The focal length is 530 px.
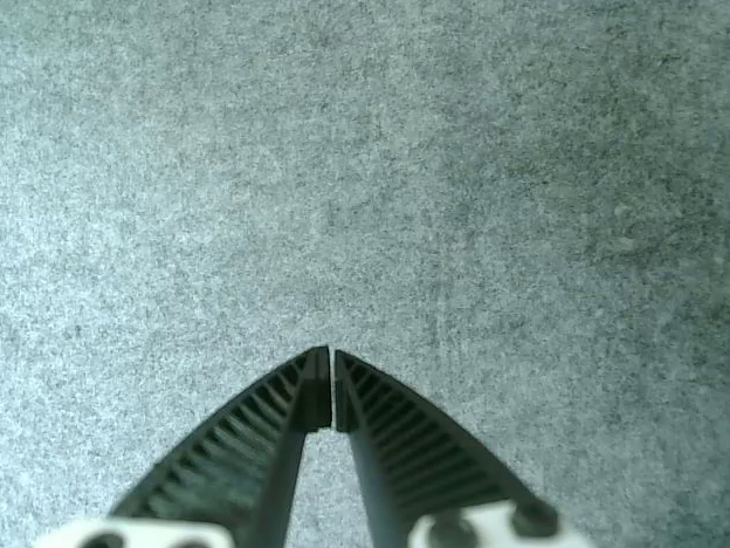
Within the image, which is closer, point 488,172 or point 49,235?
point 488,172

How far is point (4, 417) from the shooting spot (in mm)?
342

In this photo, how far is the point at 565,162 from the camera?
26.9cm

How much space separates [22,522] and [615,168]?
1.354ft

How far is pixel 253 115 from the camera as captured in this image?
306mm

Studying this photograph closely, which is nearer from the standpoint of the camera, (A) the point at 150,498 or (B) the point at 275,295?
(A) the point at 150,498

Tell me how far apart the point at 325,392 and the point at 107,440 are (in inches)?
10.20

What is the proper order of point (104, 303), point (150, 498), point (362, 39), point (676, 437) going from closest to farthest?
point (150, 498), point (676, 437), point (362, 39), point (104, 303)

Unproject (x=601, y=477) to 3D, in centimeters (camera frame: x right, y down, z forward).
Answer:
(11.7, 10.0, 26.4)

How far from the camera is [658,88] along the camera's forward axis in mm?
260

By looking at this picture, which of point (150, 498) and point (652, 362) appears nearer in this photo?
point (150, 498)

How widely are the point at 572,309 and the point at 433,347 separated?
0.073 m

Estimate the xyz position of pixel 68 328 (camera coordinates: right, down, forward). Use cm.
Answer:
(-18.6, 3.4, 33.1)

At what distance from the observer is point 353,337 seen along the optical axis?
29.1 cm

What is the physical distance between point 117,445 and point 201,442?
0.266 meters

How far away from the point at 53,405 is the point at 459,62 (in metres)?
0.319

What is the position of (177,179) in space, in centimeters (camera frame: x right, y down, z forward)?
(-11.2, -5.6, 31.6)

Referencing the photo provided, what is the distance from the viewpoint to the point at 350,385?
0.122 m

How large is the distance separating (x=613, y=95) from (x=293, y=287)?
193 mm

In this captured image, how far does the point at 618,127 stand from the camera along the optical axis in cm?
26.3

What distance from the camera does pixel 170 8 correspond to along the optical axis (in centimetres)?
31.8

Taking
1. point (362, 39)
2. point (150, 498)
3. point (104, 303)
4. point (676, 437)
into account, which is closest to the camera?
point (150, 498)

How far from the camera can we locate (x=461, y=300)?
27.9 centimetres
